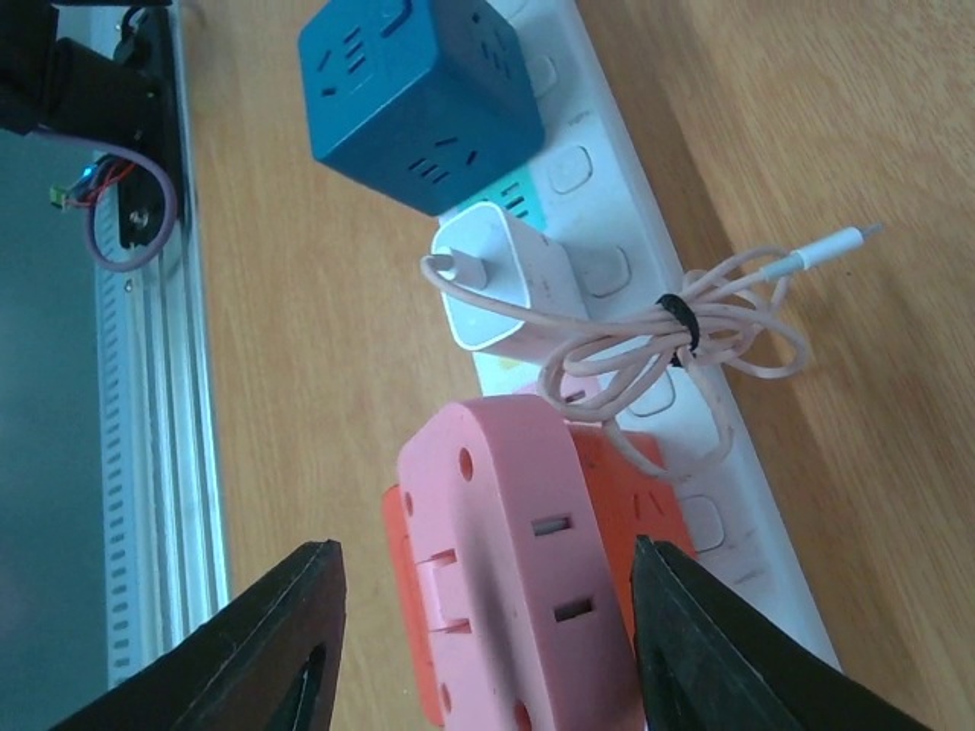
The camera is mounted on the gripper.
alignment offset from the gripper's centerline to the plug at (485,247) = Left: 1 mm, up: 26 mm
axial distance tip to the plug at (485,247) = 100 mm
